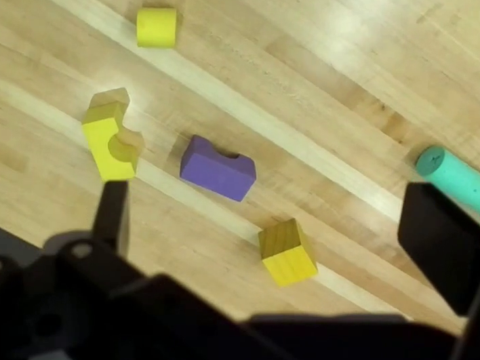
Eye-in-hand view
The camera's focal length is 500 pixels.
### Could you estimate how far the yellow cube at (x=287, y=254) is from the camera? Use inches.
22.6 in

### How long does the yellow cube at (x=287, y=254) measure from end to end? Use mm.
74 mm

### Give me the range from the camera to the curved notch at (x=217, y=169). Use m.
0.531 m

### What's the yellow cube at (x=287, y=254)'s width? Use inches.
2.1 in

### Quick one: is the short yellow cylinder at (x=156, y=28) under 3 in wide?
yep

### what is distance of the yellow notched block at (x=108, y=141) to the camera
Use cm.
52.6 cm

